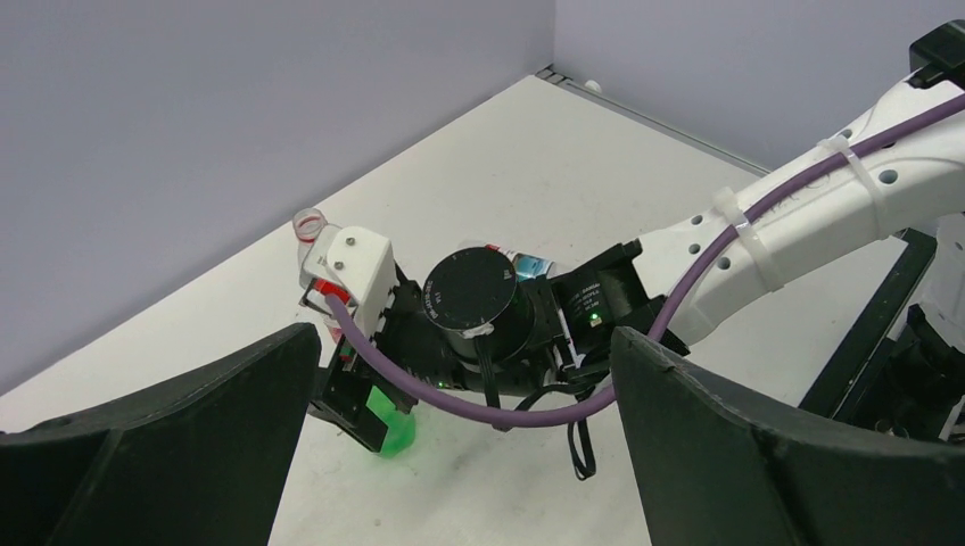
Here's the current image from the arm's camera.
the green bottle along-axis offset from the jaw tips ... 117mm
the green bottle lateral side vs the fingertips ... Left
